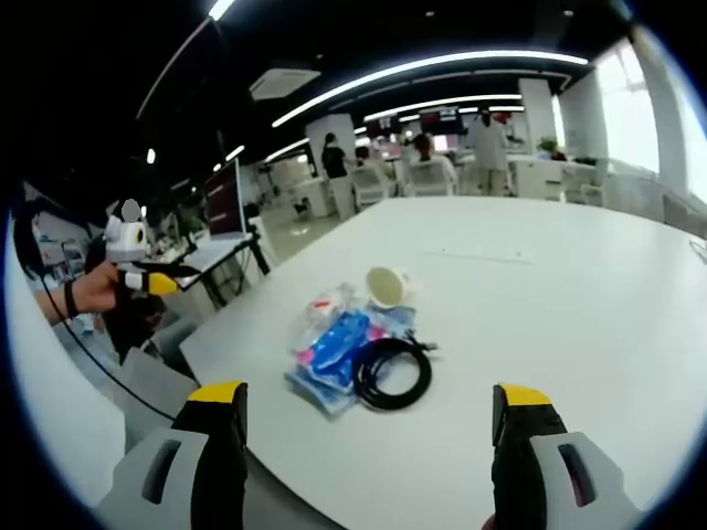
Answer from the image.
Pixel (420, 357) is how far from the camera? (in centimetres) The camera is 30.6 centimetres from pixel (420, 357).
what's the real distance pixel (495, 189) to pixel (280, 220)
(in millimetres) Estimated: 3958 millimetres.
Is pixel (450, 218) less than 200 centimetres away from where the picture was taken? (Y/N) Y
